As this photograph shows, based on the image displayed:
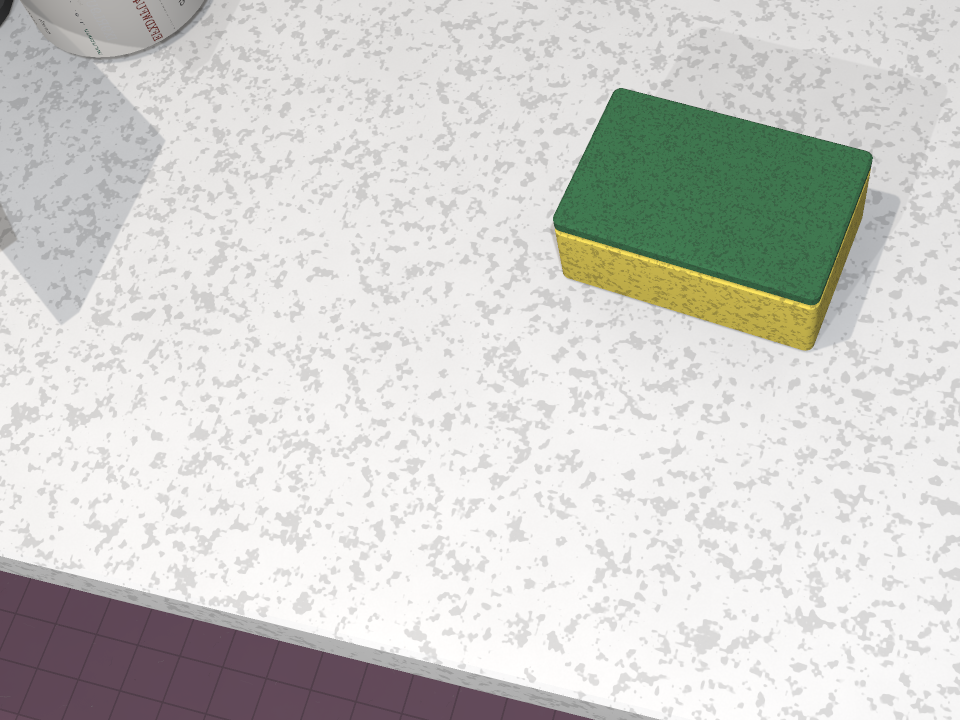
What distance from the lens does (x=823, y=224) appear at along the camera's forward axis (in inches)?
18.59

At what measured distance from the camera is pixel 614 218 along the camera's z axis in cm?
48.6

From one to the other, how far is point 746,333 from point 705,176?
0.060 m

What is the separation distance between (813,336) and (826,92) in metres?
0.116

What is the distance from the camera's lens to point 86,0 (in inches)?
22.51

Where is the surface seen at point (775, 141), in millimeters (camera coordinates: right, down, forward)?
(105, -78, 491)

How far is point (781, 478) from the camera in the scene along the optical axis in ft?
1.559

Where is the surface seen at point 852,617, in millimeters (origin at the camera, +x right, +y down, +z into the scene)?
(122, 84, 450)

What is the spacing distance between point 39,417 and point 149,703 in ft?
3.145

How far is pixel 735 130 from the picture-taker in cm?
49.5

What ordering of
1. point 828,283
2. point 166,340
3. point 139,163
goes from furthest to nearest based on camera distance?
point 139,163
point 166,340
point 828,283

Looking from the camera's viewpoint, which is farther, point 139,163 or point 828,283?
point 139,163

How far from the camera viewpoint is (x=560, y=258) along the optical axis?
0.513 meters

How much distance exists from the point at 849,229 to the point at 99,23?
323mm

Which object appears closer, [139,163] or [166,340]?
[166,340]

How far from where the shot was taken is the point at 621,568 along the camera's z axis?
1.539 feet

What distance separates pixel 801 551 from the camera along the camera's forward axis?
46.2 centimetres

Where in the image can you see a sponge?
(713, 216)
